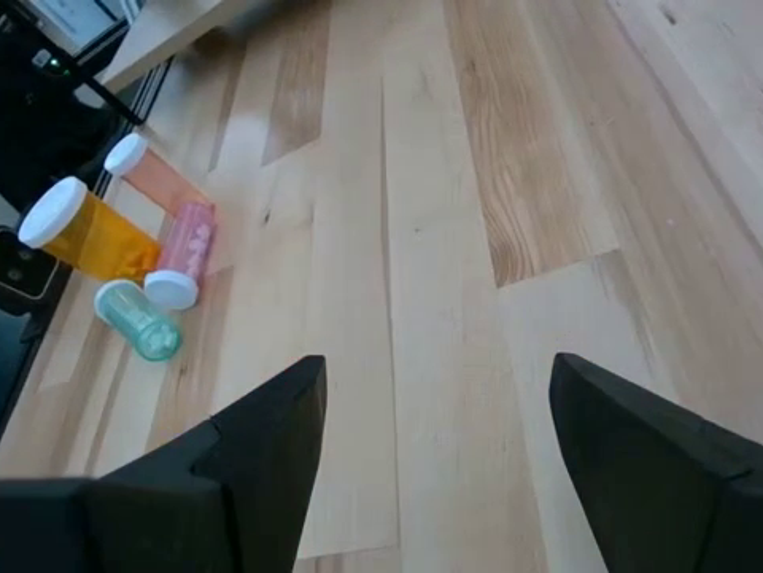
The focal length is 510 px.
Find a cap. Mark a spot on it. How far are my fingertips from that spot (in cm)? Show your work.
Where the fingertips would meet: pixel (440, 377), depth ≈ 10.9 cm
Cap: pixel (53, 214), depth ≈ 27.3 cm
Ahead = object depth - fingertip depth = 27.3 - 10.9 = 16.4 cm
Right of the fingertips ≈ -19.2 cm
Down from the fingertips ≈ -5.9 cm
Total distance = √(ahead² + right² + down²) = √(16.4² + (-19.2)² + (-5.9)²) = 25.9 cm
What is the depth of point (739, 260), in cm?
15.1
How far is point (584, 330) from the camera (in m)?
0.164
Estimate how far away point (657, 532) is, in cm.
6.8
